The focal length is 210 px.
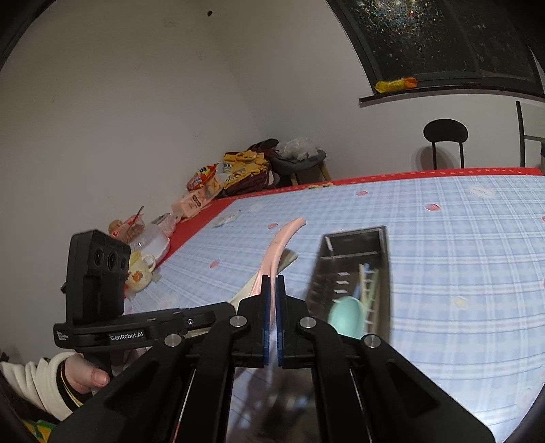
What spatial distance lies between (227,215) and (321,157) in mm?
724

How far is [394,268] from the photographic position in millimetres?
247

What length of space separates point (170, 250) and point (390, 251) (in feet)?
2.111

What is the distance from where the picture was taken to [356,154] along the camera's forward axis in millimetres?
1169

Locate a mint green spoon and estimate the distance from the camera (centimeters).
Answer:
(347,316), 19.6 centimeters

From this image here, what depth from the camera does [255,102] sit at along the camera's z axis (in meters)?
1.305

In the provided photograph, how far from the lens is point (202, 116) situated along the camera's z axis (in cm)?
107.7

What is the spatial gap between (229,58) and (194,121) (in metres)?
0.667

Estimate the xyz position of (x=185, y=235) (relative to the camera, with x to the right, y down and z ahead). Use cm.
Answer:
(-31.2, 3.4, 72.0)

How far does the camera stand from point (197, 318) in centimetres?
15.0

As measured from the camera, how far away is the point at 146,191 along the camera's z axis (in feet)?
2.810

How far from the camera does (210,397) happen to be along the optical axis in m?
0.043

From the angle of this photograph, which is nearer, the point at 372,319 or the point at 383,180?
the point at 372,319

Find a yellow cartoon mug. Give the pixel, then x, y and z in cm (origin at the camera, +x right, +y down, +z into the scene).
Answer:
(141, 273), at (-35.2, 12.6, 48.2)

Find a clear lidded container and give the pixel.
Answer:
[150,240]

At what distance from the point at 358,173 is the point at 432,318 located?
1.213 meters

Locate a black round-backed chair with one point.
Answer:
[444, 132]

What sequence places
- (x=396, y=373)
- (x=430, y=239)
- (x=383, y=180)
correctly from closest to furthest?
(x=396, y=373) < (x=430, y=239) < (x=383, y=180)

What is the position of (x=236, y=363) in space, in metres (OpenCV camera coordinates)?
(-0.013, 0.052, 0.067)

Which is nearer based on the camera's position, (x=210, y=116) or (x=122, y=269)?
(x=122, y=269)

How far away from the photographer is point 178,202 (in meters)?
0.892
